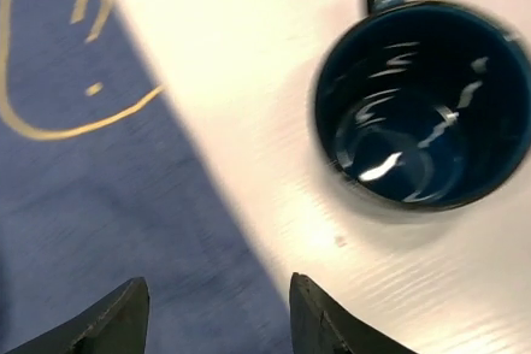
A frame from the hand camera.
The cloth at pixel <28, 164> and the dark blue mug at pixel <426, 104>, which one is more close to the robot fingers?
the dark blue mug
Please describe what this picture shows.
An empty dark blue mug stands on a pale surface beside a blue cloth with yellow markings, with two dark gripper fingertips visible at the bottom edge.
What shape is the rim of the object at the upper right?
The rim is round.
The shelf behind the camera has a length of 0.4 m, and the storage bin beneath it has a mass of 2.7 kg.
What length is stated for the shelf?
0.4 m
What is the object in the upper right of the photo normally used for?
Holding drinks
